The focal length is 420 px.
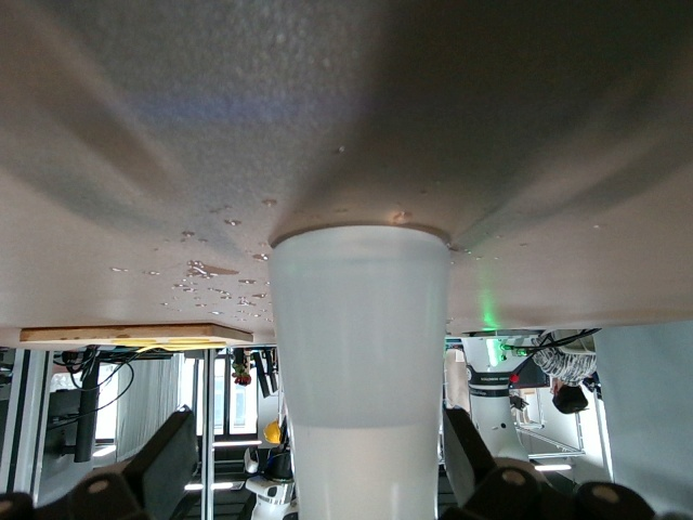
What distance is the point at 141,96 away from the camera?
66 millimetres

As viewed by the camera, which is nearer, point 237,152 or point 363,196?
point 237,152

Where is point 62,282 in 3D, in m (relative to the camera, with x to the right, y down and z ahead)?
(-0.155, 0.011, 0.225)

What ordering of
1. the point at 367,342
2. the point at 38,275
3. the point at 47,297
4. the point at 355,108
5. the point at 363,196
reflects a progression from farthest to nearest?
1. the point at 47,297
2. the point at 38,275
3. the point at 367,342
4. the point at 363,196
5. the point at 355,108

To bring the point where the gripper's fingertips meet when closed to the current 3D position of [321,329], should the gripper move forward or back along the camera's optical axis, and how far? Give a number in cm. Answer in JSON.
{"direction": "back", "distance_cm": 2.5}

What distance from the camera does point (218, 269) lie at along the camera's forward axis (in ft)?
0.675

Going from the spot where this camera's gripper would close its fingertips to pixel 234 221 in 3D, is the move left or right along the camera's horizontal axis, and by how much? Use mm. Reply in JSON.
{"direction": "left", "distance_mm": 25}

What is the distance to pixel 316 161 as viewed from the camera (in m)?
0.091

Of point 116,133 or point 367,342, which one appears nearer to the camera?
point 116,133

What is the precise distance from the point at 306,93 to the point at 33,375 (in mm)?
838

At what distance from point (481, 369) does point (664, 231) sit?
1.148 metres

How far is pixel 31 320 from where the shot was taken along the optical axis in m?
0.430

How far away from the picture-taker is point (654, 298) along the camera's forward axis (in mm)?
419

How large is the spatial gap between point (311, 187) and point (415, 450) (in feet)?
0.309

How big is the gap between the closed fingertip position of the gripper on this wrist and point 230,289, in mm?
131

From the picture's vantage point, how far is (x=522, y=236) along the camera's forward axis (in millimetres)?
162

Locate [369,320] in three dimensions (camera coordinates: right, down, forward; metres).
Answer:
(0.007, 0.019, 0.135)

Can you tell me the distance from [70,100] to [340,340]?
0.314 ft

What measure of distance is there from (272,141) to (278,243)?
78 mm

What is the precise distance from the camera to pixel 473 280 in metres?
0.266

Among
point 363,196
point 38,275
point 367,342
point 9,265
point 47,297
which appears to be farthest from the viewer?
point 47,297

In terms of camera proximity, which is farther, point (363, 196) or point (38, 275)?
point (38, 275)

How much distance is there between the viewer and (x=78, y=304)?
0.322 m

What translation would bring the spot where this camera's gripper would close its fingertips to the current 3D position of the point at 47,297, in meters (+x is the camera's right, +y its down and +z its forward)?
(-0.192, -0.036, 0.115)

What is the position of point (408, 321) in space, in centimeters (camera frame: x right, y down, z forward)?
(2.0, 2.0, 13.9)

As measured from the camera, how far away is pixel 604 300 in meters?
0.433

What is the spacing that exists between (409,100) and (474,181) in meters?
0.042
